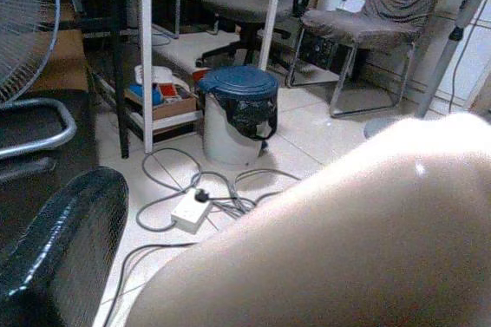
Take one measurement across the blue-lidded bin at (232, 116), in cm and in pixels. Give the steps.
True span ≈ 23.6 cm
Edge pixels: (205, 118), (276, 114)
Span in pixels = sqrt((276 - 205)^2 + (118 - 114)^2) = 71 px
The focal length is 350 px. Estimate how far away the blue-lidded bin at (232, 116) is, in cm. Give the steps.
Depth = focal length * true span / span in pixels = 350 * 23.6 / 71 = 116.3 cm
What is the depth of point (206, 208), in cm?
100.8
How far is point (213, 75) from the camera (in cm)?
113.0
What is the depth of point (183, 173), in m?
1.168
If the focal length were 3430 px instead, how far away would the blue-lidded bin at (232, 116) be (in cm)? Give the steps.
Depth = focal length * true span / span in pixels = 3430 * 23.6 / 71 = 1140.1 cm
